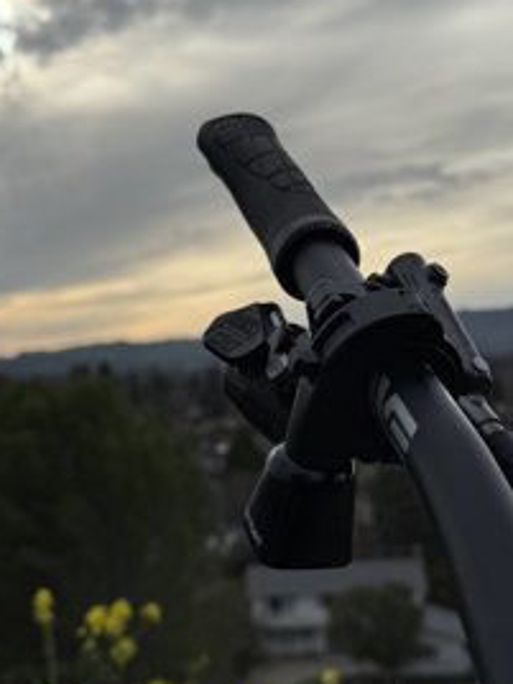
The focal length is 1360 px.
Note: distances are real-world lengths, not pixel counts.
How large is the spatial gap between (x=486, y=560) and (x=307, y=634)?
5011cm

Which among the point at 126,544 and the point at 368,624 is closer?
the point at 126,544

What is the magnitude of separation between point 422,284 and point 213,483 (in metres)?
27.8

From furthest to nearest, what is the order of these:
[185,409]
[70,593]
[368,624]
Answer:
[185,409]
[368,624]
[70,593]

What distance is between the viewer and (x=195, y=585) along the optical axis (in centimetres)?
2548

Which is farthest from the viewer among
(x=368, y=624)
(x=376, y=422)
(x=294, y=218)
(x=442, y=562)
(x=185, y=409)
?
(x=185, y=409)

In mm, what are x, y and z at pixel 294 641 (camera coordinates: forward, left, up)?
(49092, -1393, -10890)

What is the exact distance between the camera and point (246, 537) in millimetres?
1295

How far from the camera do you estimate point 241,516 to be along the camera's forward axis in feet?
4.44

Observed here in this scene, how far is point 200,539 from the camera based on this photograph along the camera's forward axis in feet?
84.5

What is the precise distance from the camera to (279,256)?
4.35 feet

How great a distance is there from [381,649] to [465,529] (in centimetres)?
2950

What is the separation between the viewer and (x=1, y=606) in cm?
2348

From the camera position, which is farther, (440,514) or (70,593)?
(70,593)

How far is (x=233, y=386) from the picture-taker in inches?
51.8

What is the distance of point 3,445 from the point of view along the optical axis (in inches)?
968

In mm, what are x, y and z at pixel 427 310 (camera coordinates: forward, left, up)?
(1094, -138, 25)

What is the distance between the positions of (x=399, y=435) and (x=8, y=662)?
74.6 feet

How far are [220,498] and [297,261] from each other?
92.9ft

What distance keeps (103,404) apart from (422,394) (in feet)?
82.5

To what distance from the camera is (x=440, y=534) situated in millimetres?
891

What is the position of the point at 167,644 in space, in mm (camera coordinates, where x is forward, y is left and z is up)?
(20339, 1339, -4546)

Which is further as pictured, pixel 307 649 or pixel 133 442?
pixel 307 649
